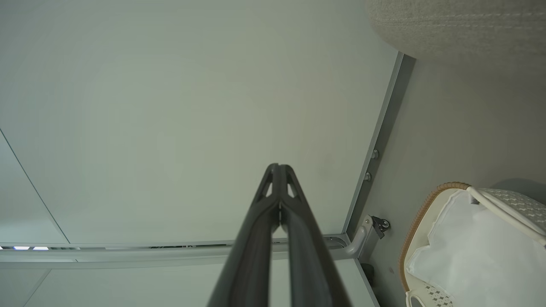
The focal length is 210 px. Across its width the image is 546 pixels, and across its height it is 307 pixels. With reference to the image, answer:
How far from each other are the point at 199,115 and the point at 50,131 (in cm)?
44.0

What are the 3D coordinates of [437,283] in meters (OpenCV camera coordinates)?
(0.357, 0.283, 0.435)

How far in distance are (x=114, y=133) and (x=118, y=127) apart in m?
0.024

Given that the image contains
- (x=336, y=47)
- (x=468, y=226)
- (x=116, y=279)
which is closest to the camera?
(x=468, y=226)

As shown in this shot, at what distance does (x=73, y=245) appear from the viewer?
80.9 cm

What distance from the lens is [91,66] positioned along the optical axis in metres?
0.517

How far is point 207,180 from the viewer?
0.725 m

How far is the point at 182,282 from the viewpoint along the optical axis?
27.64 inches

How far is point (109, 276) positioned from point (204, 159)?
53.3 centimetres

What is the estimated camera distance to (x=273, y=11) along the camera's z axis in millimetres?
511

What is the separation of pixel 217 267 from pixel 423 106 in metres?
0.861

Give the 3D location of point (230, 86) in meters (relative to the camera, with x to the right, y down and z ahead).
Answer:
(-0.118, -0.187, 0.588)

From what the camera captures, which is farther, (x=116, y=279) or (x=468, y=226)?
(x=116, y=279)

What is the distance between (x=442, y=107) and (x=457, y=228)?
30.5 cm

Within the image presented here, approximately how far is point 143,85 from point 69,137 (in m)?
0.292

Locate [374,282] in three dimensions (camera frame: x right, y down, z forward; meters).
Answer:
(0.401, 0.515, 0.811)

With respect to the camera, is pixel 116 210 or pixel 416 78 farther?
pixel 116 210

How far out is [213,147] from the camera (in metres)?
0.668

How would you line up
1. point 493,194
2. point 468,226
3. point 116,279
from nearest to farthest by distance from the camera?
point 493,194 → point 468,226 → point 116,279

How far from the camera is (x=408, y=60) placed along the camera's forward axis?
2.033 feet

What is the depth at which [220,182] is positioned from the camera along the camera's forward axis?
737 millimetres

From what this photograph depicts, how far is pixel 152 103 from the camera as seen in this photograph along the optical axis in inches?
22.87
